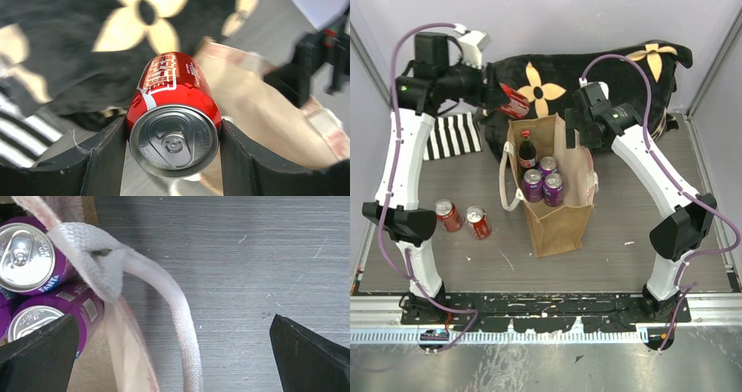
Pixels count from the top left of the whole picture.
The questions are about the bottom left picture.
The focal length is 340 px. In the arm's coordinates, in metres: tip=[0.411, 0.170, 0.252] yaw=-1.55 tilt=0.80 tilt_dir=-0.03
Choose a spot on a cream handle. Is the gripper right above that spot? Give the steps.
Cream handle: pixel (187, 356)
Spot straight below the gripper: (168, 296)
Gap right in the picture: about 0.016 m
Gap up in the picture: about -0.055 m
Picture right, in the arm's axes = (cos(yaw), sin(yaw)) = (cos(-1.55), sin(-1.55)) = (0.021, -1.000)
Picture up, in the arm's axes = (-sin(yaw), cos(yaw)) = (1.000, 0.021)
Move = gap right * picture right + gap up * picture up = 0.016 * (0.021, -1.000) + (-0.055) * (1.000, 0.021) = (-0.055, -0.017) m
Goal = tip + move = (0.411, 0.170) + (-0.055, -0.017) = (0.356, 0.153) m
Distance to move = sqrt((-0.055)^2 + (-0.017)^2) = 0.058 m
Lined up (within 0.02 m)? 0.058 >= 0.02, so no
